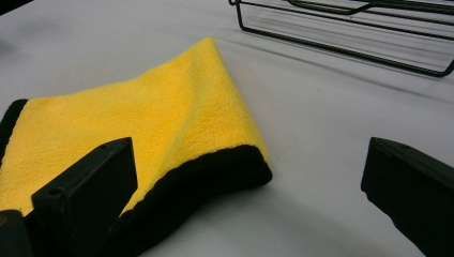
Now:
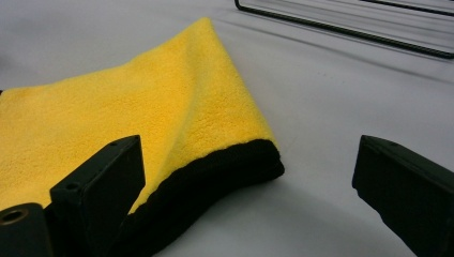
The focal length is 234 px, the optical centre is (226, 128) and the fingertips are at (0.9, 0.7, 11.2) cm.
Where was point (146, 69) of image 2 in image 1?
[153, 82]
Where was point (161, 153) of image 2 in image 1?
[161, 157]
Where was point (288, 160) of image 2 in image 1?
[278, 168]
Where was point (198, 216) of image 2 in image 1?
[190, 215]
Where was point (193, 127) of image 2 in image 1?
[187, 133]
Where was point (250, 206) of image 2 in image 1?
[240, 209]
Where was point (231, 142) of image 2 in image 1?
[219, 147]
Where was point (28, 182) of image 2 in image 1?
[43, 180]
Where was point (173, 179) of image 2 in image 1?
[167, 178]
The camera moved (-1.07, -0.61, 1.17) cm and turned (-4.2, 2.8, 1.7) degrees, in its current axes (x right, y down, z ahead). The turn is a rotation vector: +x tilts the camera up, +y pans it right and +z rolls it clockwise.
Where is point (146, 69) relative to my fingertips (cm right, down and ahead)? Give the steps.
Match in image 1: (153, 82)
Lens distortion: small
With the camera's turn undone = (153, 82) rotated by (4.2, -2.8, -1.7) degrees = (137, 65)
Shift in x = 137 - 146 = -9 px, too small to triangulate
Depth ≈ 19.9 cm
Right of the camera = (x - centre x) × depth / focal length = (146 - 226) × 19.9 / 234 = -6.8 cm
Down from the camera = (y - centre y) × depth / focal length = (69 - 128) × 19.9 / 234 = -5.0 cm
From the fingertips = (right, down, depth) - fingertips = (-6.8, -5.0, 19.9) - (0.9, 0.7, 11.2) = (-7.7, -5.7, 8.7) cm
Between the fingers? no
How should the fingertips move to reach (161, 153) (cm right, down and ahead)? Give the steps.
Match in image 1: (161, 157)
Lens distortion: small
With the camera's turn undone = (161, 157) rotated by (4.2, -2.8, -1.7) degrees = (150, 142)
Shift in x = 150 - 161 = -11 px
Pixels from centre = 150 - 226 = -76 px
Depth = (focal length × move right - pixels from centre × move ahead) / shift = (234 × (-1.07) - (-76) × 1.17) / (-11) = (-250.38 - (-88.92)) / (-11) = -161.46 / (-11) = 14.7 cm
Right of the camera = (x - centre x) × depth / focal length = (161 - 226) × 14.7 / 234 = -4.1 cm
Down from the camera = (y - centre y) × depth / focal length = (153 - 128) × 14.7 / 234 = 1.6 cm
From the fingertips = (right, down, depth) - fingertips = (-4.1, 1.6, 14.7) - (0.9, 0.7, 11.2) = (-5.0, 0.9, 3.5) cm
Between the fingers? no
